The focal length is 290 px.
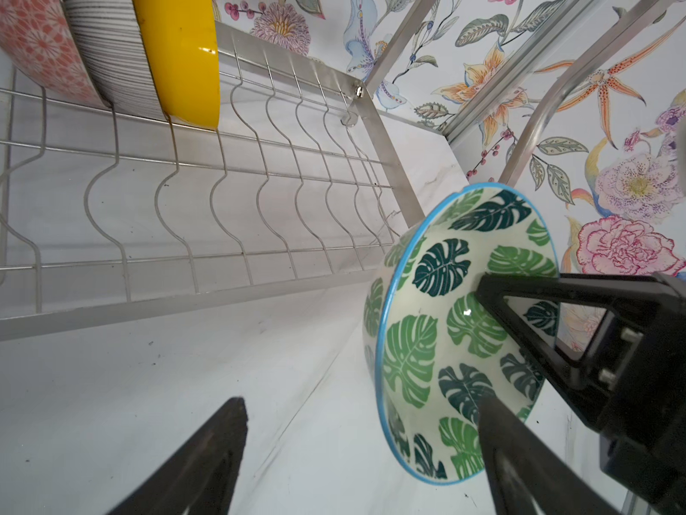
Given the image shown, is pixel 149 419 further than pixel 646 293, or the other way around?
pixel 149 419

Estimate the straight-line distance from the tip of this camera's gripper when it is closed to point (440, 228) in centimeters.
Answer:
8.7

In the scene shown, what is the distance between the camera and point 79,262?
0.712 ft

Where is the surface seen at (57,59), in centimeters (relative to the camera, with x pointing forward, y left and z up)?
(18.4, 17.0, 11.2)

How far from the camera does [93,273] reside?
0.22 metres

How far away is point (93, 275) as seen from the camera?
0.22 m

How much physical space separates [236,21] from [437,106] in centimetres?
44.4

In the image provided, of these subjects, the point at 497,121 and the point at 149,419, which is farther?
the point at 497,121

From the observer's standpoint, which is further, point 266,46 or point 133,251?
point 266,46

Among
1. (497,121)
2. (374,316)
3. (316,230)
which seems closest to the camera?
(374,316)

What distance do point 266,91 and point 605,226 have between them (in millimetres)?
613

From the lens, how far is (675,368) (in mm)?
100

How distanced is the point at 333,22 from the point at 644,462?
550mm

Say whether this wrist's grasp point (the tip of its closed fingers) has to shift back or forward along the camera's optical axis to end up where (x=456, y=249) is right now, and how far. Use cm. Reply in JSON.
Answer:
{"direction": "forward", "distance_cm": 5.3}

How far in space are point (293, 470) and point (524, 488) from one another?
7.86 inches

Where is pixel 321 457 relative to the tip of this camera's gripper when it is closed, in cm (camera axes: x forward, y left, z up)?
(14.6, 2.4, -10.5)

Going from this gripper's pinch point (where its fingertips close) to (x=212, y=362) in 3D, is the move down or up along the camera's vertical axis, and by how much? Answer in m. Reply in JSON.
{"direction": "down", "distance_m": 0.027}

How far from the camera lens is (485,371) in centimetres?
15.8

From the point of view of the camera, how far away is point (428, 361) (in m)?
0.15

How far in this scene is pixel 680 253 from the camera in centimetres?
42.0

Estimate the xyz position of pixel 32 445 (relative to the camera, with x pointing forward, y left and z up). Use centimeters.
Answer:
(17.4, 17.0, -9.7)

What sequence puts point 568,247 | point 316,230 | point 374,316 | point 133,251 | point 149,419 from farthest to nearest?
point 568,247
point 316,230
point 133,251
point 149,419
point 374,316

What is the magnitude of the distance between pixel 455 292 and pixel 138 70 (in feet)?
0.81

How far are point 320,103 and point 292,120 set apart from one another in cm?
5.9

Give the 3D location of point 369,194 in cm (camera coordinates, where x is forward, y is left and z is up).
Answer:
(41.3, -4.0, 8.5)

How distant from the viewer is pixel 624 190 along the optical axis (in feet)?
1.54

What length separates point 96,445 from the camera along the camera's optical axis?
185 mm
